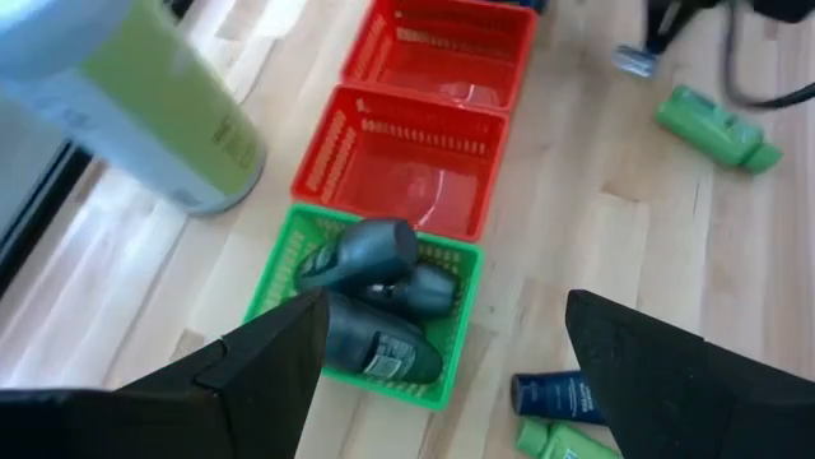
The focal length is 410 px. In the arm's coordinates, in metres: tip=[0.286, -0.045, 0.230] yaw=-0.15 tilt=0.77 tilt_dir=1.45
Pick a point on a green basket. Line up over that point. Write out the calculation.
Green basket: pixel (461, 276)
Where the gripper would land: (437, 374)
Error right in the picture ≈ 0.020 m
Error up in the picture ≈ 0.070 m
Picture right, in the arm's axes = (cos(yaw), sin(yaw)) = (cos(-0.15), sin(-0.15)) = (0.989, -0.149)
Picture up, in the arm's axes = (-sin(yaw), cos(yaw)) = (0.149, 0.989)
Move = error right × picture right + error up × picture up = 0.020 × (0.989, -0.149) + 0.070 × (0.149, 0.989) = (0.030, 0.066) m
New position = tip + move = (0.286, -0.045) + (0.030, 0.066) = (0.316, 0.021) m
Distance to move = √(0.030² + 0.066²) = 0.072 m
Lined up before moving (within 0.02 m)? 0.072 ≥ 0.02, so no
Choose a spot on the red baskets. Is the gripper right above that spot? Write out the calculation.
Red baskets: pixel (420, 166)
Where the gripper would land: (437, 374)
Error right in the picture ≈ -0.010 m
Error up in the picture ≈ 0.184 m
Picture right, in the arm's axes = (cos(yaw), sin(yaw)) = (cos(-0.15), sin(-0.15)) = (0.989, -0.149)
Picture up, in the arm's axes = (-sin(yaw), cos(yaw)) = (0.149, 0.989)
Move = error right × picture right + error up × picture up = -0.010 × (0.989, -0.149) + 0.184 × (0.149, 0.989) = (0.018, 0.183) m
New position = tip + move = (0.286, -0.045) + (0.018, 0.183) = (0.304, 0.138) m
Distance to move = √(0.018² + 0.183²) = 0.184 m
Lined up (within 0.02 m)? 0.184 ≥ 0.02, so no
